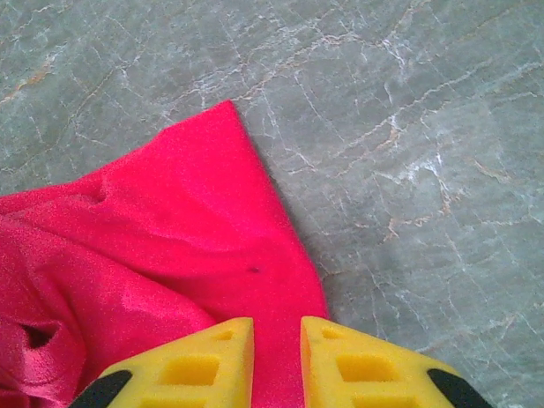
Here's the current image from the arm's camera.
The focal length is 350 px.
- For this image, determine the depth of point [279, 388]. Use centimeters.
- Somewhere near 17.0cm.
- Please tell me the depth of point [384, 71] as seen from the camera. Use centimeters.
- That's 19.2cm.
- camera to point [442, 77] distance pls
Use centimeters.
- I'd say 18.5cm.
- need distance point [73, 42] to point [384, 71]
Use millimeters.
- Best guess: 213mm.
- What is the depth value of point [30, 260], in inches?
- It's roughly 7.3in from the lens.
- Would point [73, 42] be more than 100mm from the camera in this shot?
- yep
